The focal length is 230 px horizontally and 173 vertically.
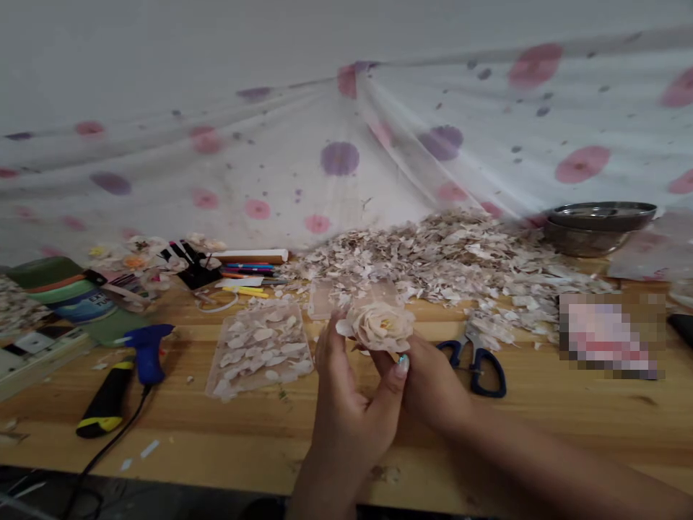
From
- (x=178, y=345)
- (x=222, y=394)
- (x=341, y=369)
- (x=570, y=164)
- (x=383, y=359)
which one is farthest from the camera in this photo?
(x=570, y=164)

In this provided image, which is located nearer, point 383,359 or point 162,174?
point 383,359

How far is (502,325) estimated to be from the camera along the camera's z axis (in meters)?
0.374

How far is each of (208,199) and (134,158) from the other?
19.9 centimetres

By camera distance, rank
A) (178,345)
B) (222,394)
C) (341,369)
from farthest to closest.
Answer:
1. (178,345)
2. (222,394)
3. (341,369)

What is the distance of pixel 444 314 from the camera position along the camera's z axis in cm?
41.6

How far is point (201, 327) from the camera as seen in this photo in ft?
1.491

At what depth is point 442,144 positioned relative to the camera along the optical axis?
1.653 feet

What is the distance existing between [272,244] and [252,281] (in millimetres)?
188

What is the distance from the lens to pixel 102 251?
38.1 cm

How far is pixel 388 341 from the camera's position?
0.542 ft

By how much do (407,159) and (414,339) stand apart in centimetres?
51.7

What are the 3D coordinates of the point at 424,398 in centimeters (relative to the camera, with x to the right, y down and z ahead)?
(6.2, 14.7, 18.3)

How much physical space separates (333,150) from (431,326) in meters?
0.529

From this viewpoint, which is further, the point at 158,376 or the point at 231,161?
the point at 231,161

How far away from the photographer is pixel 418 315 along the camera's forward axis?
0.417m

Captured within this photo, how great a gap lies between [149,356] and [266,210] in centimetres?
49.0

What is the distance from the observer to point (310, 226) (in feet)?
2.151

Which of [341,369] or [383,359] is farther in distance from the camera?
[383,359]

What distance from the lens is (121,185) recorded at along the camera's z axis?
60.2 cm

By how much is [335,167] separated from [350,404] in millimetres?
581

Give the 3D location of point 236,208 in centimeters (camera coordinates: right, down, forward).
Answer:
(-31.3, -19.6, 63.1)

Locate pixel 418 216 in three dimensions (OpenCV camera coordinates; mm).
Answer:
(191, -155, 617)
